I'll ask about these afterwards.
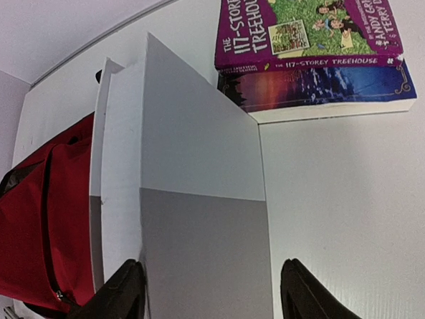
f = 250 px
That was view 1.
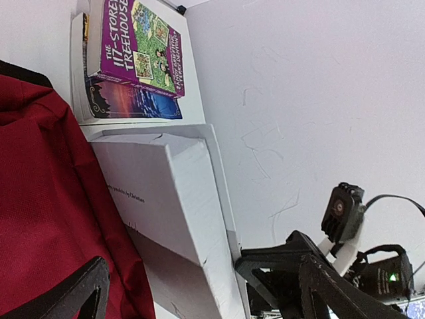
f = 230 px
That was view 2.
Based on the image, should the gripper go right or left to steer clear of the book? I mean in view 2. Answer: right
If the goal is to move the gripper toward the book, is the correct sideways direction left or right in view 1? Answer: right
